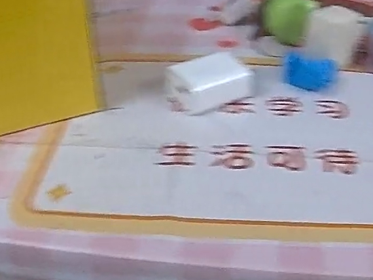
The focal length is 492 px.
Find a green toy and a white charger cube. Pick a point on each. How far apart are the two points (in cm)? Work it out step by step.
Green toy: pixel (288, 12), depth ~ 42.9 cm
White charger cube: pixel (207, 82), depth ~ 34.8 cm
Gap across the image ~ 10.7 cm
Depth gap = 42.9 - 34.8 = 8.1 cm
Total distance = sqrt(gap across the image**2 + depth gap**2) = sqrt(10.7**2 + 8.1**2) = 13.4 cm
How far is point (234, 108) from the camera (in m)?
0.369
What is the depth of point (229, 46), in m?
0.447
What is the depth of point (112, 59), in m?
0.420
